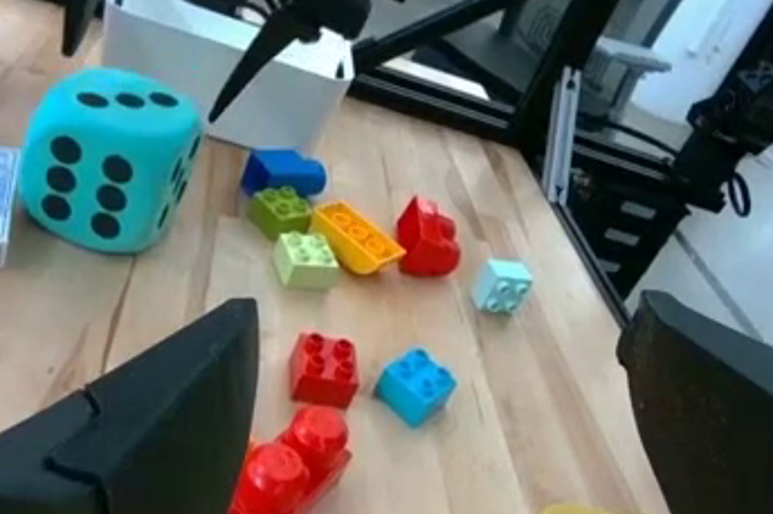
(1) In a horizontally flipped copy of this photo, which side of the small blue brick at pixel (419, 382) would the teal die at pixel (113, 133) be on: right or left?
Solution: Right
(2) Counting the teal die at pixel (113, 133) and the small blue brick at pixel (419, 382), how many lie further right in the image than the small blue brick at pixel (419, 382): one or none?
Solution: None
